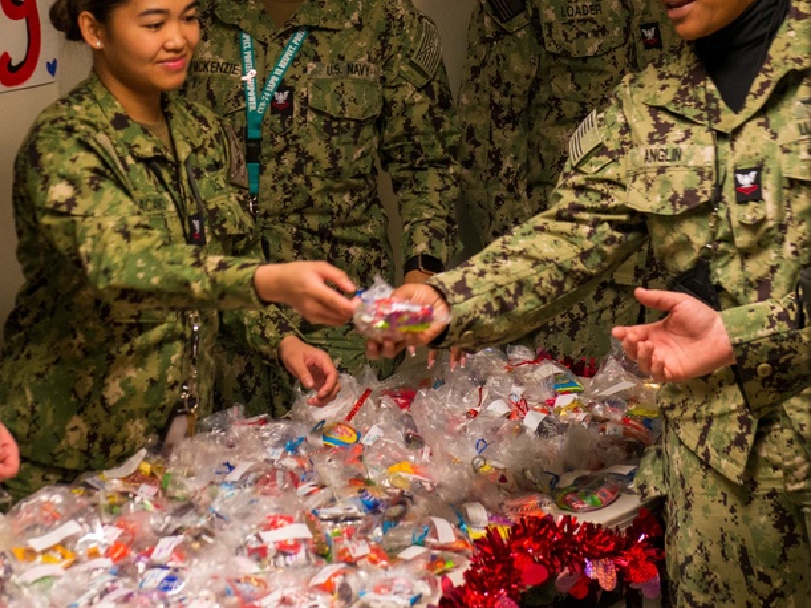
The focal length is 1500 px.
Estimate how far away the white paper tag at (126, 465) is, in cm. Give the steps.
Edge pixels: (104, 478), (147, 453)
Real size ≈ 10.0 cm
Size in pixels = √((147 − 104)² + (478 − 453)²) = 50 px
Depth = focal length × real size ÷ size in pixels = 1500 × 10.0 ÷ 50 = 300.0 cm
